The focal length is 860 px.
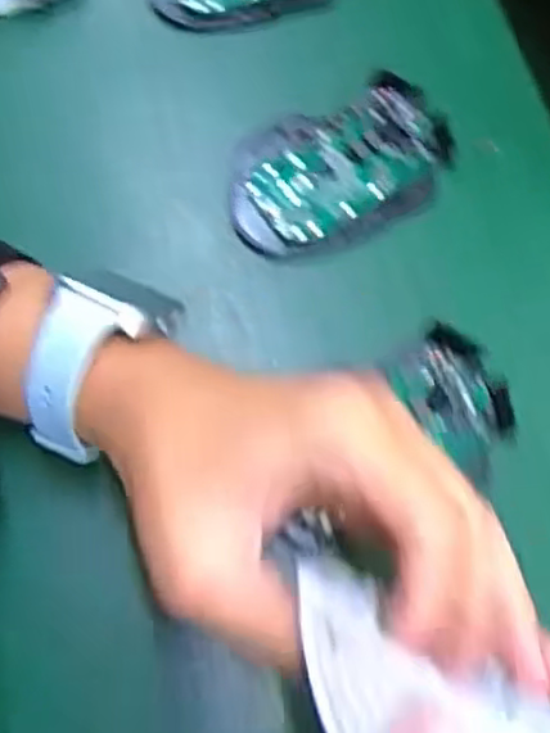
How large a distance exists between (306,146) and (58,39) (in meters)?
0.152

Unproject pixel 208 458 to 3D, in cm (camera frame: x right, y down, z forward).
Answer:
(-2.1, 2.8, 28.6)

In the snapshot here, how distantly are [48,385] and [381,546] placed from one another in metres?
0.134

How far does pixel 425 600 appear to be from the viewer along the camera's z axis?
0.260 metres

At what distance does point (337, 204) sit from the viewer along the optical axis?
407 millimetres

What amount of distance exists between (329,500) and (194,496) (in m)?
0.044

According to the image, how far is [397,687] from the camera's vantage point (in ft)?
0.779

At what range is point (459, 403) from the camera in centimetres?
37.3

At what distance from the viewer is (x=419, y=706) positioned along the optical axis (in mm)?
233

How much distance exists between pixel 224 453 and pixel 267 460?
0.015m

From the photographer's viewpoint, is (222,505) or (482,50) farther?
(482,50)

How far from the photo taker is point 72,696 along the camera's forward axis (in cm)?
38.7

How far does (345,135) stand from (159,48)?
0.389 feet

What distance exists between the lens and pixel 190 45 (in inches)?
17.58

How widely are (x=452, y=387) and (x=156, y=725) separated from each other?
18.6 centimetres

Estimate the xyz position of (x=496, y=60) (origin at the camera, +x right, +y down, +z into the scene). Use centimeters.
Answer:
(11.9, -16.4, 44.0)

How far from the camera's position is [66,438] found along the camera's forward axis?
13.13 inches

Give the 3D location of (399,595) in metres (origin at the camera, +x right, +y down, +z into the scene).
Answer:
(0.035, 0.062, 0.256)

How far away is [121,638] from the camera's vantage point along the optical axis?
0.394 meters
